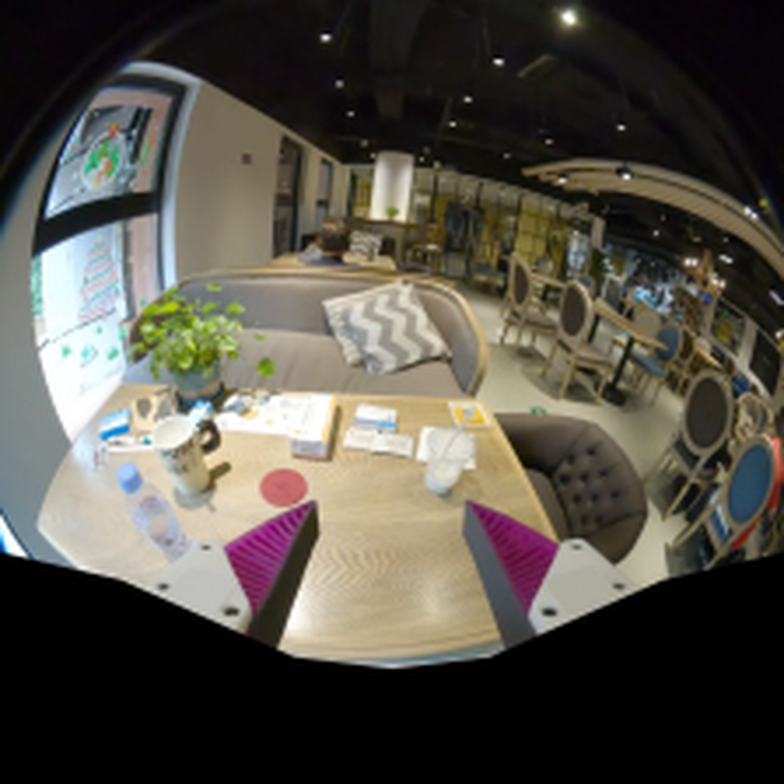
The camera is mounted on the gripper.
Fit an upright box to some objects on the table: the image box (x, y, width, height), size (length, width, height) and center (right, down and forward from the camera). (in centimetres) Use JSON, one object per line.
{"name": "white box", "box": [290, 396, 46, 62], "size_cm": [15.0, 8.2, 5.4], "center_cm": [-15.8, 7.6, 63.9]}

